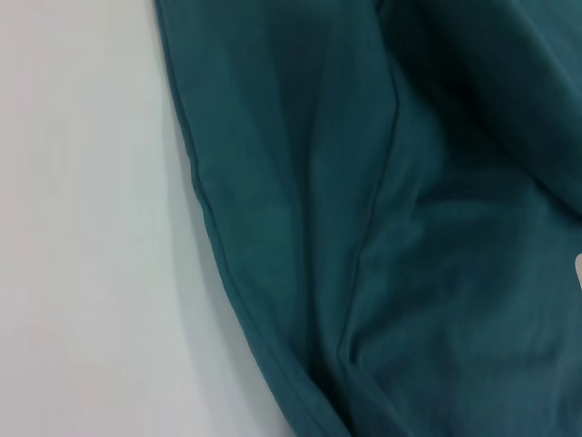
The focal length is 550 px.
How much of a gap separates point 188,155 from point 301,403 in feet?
0.343

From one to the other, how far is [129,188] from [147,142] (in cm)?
2.1

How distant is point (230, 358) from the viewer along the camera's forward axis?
0.656 feet

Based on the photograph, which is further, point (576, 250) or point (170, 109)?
point (576, 250)

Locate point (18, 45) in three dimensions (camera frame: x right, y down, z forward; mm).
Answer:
(-101, -67, 211)

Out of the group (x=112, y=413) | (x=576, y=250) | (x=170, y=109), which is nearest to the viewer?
(x=112, y=413)

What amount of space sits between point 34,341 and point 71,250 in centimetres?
3.2

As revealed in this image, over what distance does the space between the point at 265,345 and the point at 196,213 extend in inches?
2.23

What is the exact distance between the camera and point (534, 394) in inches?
9.30

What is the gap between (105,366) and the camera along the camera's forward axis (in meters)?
0.184

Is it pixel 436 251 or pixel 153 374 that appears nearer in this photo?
pixel 153 374

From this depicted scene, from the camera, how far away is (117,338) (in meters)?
0.188

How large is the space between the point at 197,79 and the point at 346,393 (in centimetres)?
13.9

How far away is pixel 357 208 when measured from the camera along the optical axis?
0.760 ft

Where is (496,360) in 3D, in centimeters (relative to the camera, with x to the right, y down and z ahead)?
(8.7, 5.7, 23.0)

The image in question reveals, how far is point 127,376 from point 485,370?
13.9 centimetres

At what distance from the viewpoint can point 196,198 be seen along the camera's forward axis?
216 millimetres

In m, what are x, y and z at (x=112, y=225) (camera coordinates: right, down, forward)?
(-0.062, 0.001, 0.200)

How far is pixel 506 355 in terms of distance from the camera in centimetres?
23.4

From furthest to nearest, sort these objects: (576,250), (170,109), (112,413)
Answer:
1. (576,250)
2. (170,109)
3. (112,413)

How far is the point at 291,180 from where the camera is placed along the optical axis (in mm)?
231

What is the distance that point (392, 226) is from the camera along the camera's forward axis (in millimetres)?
236

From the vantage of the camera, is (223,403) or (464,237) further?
(464,237)
